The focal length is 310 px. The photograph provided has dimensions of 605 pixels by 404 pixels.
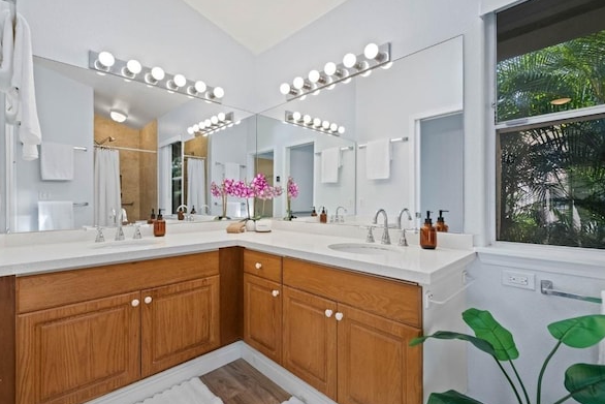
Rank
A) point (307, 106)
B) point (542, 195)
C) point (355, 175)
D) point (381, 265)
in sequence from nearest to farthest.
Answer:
point (381, 265)
point (542, 195)
point (355, 175)
point (307, 106)

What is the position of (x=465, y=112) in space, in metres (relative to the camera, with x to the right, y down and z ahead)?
(0.86, -0.48, 1.64)

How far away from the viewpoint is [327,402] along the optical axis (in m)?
1.57

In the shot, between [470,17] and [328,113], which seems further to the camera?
[328,113]

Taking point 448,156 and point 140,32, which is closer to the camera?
point 448,156

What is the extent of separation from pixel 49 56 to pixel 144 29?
0.69 metres

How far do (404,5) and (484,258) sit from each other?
1.57 m

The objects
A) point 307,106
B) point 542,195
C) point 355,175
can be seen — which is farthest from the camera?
point 307,106

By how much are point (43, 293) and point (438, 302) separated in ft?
5.59

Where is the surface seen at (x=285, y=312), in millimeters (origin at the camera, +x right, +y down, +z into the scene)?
(-99, 630, 1742)

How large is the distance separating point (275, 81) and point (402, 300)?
7.72 ft

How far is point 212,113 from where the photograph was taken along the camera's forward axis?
2.68m

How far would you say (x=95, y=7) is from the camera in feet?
6.60

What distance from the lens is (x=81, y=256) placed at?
140 centimetres

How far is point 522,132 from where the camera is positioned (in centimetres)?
154

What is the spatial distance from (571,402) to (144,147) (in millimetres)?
2767

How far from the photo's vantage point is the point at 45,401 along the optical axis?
1.34 m

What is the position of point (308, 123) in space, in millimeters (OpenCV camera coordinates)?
(45, -657, 2551)

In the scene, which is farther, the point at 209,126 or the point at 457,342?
the point at 209,126

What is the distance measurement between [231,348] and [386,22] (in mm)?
2418

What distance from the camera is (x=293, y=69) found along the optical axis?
2.73 metres

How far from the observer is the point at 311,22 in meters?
2.56

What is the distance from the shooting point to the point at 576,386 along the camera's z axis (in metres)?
0.88
